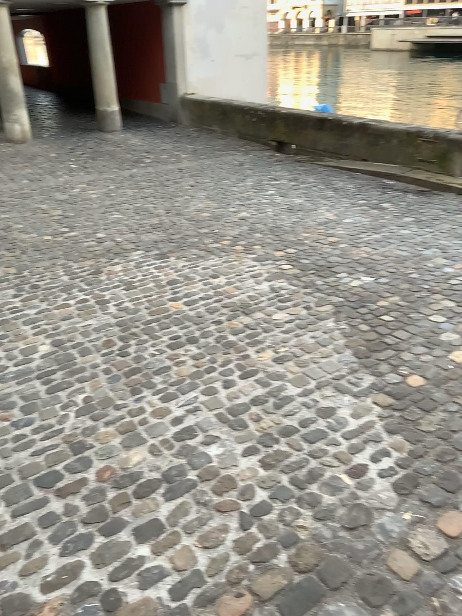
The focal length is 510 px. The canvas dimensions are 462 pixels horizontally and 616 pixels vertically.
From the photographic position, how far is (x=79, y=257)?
4059 mm

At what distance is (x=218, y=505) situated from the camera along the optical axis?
1852mm

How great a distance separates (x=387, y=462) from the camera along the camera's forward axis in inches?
80.3

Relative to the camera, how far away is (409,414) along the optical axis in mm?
2318

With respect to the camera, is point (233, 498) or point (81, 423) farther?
point (81, 423)

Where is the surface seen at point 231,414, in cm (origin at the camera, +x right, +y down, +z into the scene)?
(0, 49, 232)

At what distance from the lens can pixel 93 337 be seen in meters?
2.94

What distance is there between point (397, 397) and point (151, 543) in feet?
4.35

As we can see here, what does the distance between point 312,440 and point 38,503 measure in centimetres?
110

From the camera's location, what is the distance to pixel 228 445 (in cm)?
214

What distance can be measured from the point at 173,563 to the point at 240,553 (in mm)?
219

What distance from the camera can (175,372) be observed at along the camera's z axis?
103 inches

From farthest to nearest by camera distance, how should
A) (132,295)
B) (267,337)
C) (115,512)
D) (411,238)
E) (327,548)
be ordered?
(411,238) → (132,295) → (267,337) → (115,512) → (327,548)

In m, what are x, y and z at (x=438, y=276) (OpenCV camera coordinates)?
(1.50, -0.21, 3.74)

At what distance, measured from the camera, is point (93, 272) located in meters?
3.80

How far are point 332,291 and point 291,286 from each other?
0.28 meters

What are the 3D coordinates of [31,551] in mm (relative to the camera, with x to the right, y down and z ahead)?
(-664, 810, 1699)

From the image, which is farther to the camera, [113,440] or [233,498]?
[113,440]

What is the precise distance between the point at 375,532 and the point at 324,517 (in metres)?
0.17

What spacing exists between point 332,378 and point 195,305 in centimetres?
110

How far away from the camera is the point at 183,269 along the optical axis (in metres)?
3.85

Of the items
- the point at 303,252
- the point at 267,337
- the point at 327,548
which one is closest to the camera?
the point at 327,548
